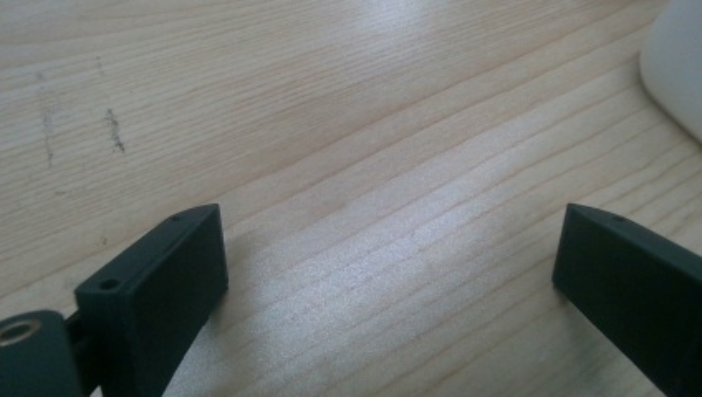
Where along the depth axis is the spot at (593, 149), counting from the camera? Give it in centimeters. Leave out the unit.
Answer: 11
Find the depth of the spot at (679, 95). Give it in centimeters. Leave out the unit.
Answer: 11
So how far is the spot at (363, 343) from the spot at (264, 33)? Give it in centimeters. Leave out the unit.
Answer: 12
